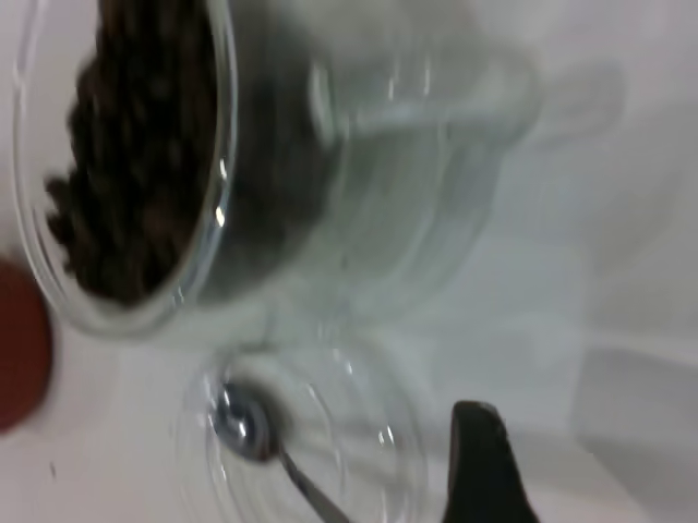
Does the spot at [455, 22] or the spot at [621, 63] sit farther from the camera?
the spot at [455, 22]

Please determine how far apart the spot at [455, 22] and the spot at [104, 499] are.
0.248m

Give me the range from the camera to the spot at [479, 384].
0.173m

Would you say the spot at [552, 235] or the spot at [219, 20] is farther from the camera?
the spot at [552, 235]

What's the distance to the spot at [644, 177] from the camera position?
0.145m

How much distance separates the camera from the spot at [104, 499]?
0.298m

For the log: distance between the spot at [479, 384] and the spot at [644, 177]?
0.065m

